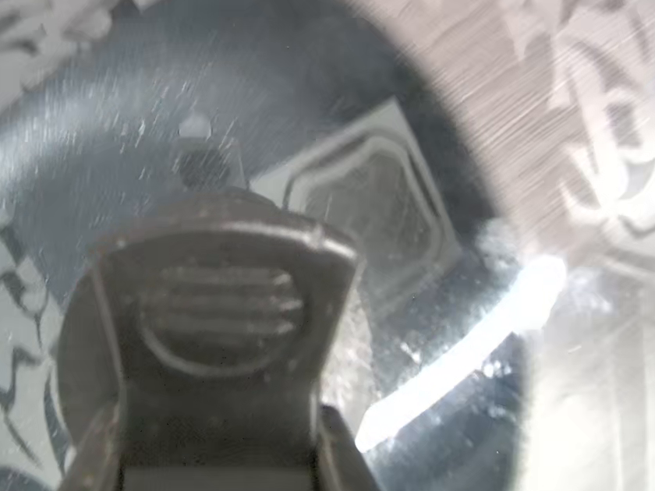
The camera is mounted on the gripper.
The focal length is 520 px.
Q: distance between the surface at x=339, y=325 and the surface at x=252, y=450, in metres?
Approximately 0.022 m.
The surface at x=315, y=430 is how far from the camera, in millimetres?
Approximately 89 mm.
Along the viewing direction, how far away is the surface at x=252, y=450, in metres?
Approximately 0.086 m.
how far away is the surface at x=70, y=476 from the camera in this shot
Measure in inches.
Approximately 2.9 in.
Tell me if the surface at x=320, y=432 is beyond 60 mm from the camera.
Yes.
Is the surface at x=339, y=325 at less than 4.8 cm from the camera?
No.
